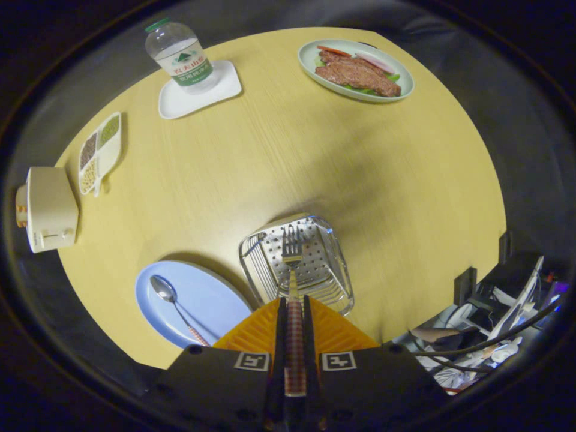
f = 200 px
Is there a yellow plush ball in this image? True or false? false
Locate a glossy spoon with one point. (171, 300)
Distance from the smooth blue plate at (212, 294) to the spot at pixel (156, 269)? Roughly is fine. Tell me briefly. 9 centimetres or so.
